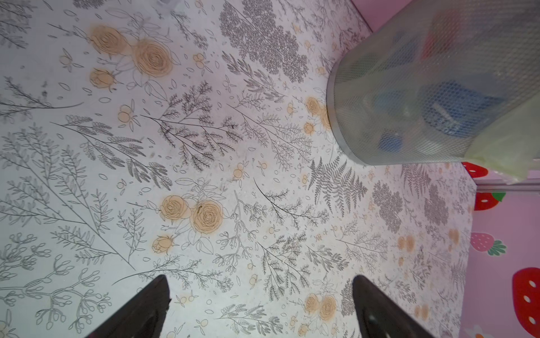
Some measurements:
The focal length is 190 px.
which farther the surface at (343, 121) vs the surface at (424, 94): the surface at (343, 121)
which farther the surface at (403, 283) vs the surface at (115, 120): the surface at (403, 283)
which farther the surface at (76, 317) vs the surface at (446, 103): the surface at (446, 103)
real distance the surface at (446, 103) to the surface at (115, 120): 36 centimeters
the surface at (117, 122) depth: 20 centimeters
